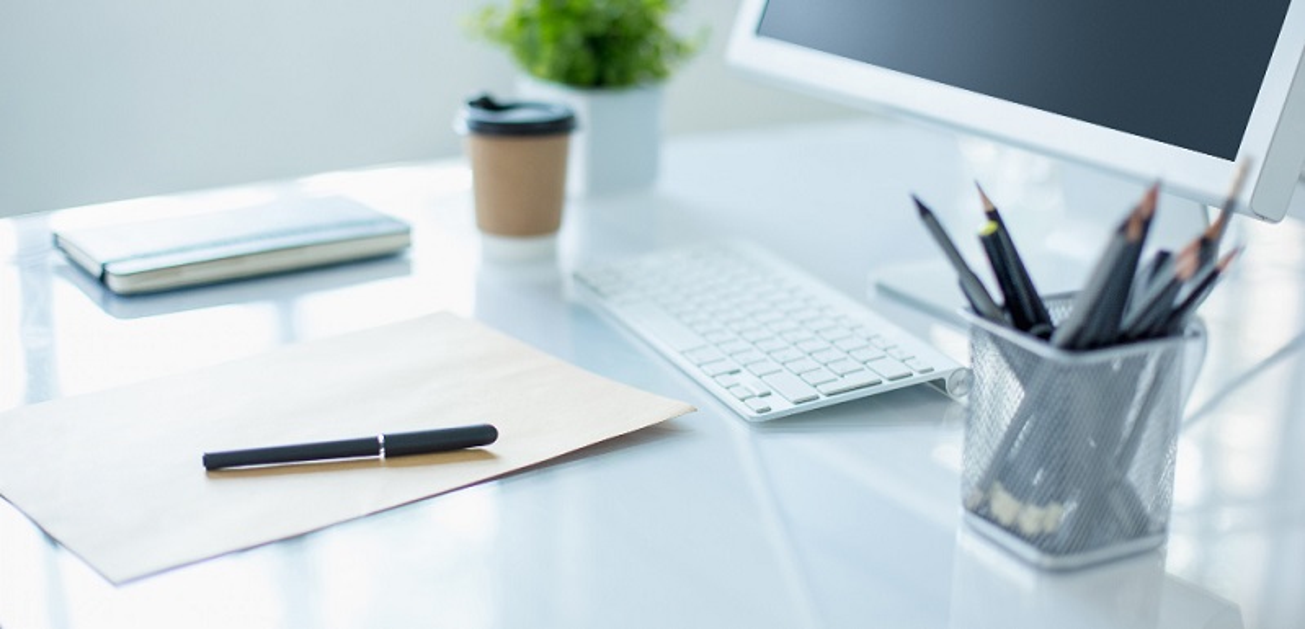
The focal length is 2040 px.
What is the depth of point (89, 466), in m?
0.93
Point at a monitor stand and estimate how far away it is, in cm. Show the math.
Location: (1034, 223)
Edge pixels: (874, 272), (1204, 206)
Size in the image = √((1204 - 874)² + (272 - 206)²) = 337 px
Physical size ≈ 20.2 cm
Depth = focal length × physical size / size in the image = 2040 × 20.2 / 337 = 122.3 cm
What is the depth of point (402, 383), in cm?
102.1
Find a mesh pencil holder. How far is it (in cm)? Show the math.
Location: (1072, 443)
Edge pixels: (1016, 554), (1121, 345)
Size in the image = √((1121 - 1016)² + (554 - 345)²) = 234 px
Physical size ≈ 9.9 cm
Depth = focal length × physical size / size in the image = 2040 × 9.9 / 234 = 86.3 cm
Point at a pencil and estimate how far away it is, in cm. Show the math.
Location: (1109, 283)
Edge pixels: (1077, 348), (1157, 183)
Size in the image = √((1157 - 1077)² + (348 - 183)²) = 183 px
Physical size ≈ 7.5 cm
Depth = focal length × physical size / size in the image = 2040 × 7.5 / 183 = 83.6 cm
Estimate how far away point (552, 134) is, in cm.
123.9
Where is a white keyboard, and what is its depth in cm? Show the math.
Location: (761, 330)
Edge pixels: (575, 275), (964, 389)
Size in the image = √((964 - 575)² + (389 - 275)²) = 405 px
Physical size ≈ 21.6 cm
Depth = focal length × physical size / size in the image = 2040 × 21.6 / 405 = 108.8 cm
